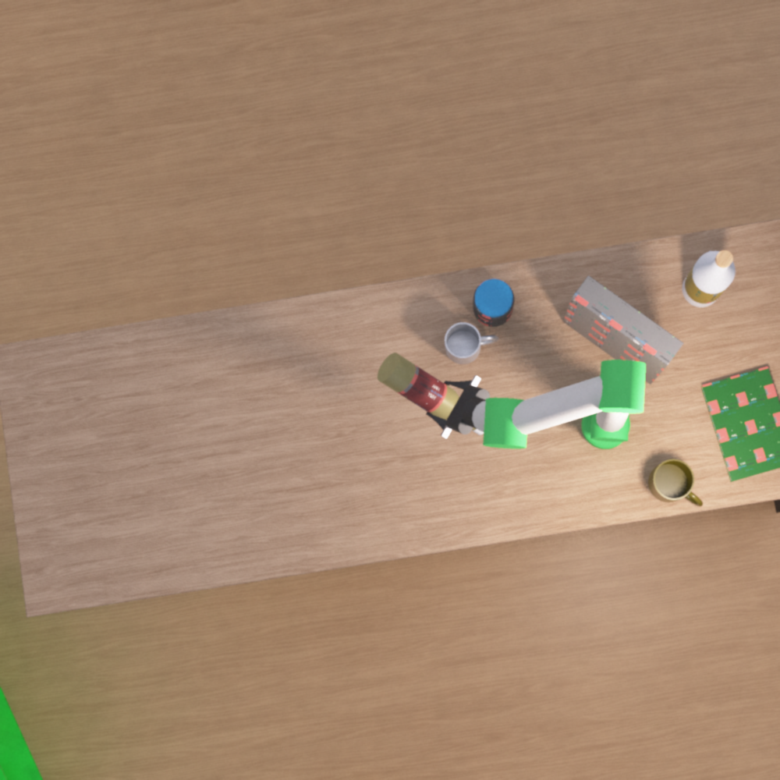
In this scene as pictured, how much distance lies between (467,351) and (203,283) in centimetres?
115.5

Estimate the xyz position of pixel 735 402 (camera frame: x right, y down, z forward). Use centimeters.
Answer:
(68.6, 2.4, 322.9)

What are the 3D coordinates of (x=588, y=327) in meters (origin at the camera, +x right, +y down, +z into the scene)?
(0.385, -0.120, 3.160)

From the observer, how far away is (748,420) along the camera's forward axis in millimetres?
3224

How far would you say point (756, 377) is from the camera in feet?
10.608

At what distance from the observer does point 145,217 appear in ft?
13.944

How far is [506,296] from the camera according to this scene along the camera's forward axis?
317.6 centimetres

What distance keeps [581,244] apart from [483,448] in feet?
3.593

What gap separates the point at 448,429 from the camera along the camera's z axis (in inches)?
113.29

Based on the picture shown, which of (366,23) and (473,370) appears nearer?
(473,370)

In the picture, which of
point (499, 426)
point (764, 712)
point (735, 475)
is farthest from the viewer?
point (764, 712)

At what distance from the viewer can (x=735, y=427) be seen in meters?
3.223

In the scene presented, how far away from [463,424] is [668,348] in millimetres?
433

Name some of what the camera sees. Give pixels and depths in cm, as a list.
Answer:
- mug (673, 482): 322.7 cm
- bottle (709, 278): 306.1 cm

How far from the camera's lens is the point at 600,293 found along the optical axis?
3.004m

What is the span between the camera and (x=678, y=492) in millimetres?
3224

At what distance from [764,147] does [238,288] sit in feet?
4.608

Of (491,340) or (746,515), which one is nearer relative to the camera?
(491,340)
